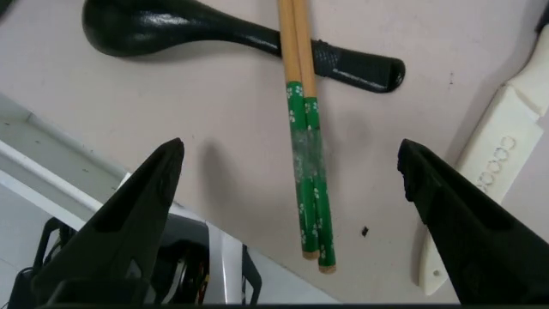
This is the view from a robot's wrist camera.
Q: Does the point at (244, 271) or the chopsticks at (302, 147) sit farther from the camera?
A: the point at (244, 271)
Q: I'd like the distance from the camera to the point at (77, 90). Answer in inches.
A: 6.1 inches
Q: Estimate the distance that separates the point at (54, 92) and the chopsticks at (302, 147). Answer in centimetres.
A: 14.3 centimetres
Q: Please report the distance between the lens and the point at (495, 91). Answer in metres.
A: 0.162 metres
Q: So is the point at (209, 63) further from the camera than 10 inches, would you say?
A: no
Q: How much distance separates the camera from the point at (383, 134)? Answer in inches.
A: 6.3 inches
